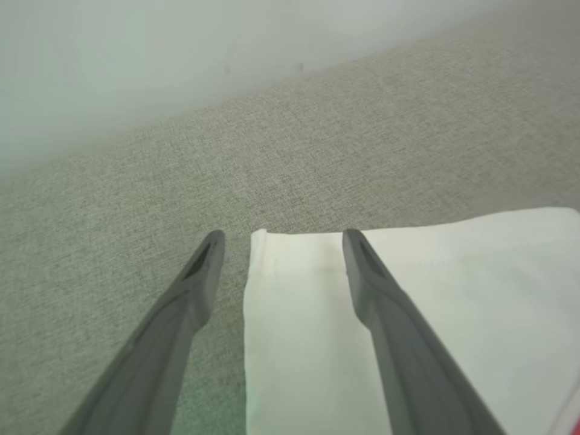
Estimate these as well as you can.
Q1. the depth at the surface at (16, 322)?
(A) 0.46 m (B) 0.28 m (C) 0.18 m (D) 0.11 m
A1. (D)

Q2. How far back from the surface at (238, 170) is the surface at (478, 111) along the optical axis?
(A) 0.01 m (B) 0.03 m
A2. (B)

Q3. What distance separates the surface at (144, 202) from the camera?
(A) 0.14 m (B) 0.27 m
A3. (A)

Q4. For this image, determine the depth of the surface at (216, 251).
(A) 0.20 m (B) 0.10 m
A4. (B)

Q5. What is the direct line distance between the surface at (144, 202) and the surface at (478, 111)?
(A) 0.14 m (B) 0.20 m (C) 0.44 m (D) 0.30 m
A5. (B)

